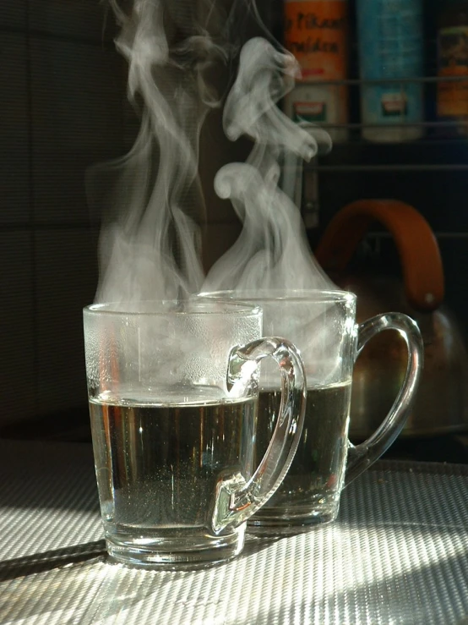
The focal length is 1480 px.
**Question:** Compute the depth of the glass mug handle at [283, 435] in camera coordinates. I need it in centimeters. Tell me briefly.
**Answer:** Roughly 62.8 cm from the viewpoint.

**Question:** So how far away from us is the glass mug rim at [174, 308] in this picture? I need it in centimeters. Tell me briefly.
**Answer:** Roughly 66.8 cm from the viewpoint.

**Question:** So how far is the glass mug base at [173, 548] from the glass mug handle at [283, 435]? I need it in centimeters. Tell me briefly.
**Answer:** Around 6.7 cm, point to point.

**Question:** Estimate how far from the lens the glass mug base at [173, 548] is. I need it in centimeters. Tell me briefly.
**Answer:** 62.6 cm or so.

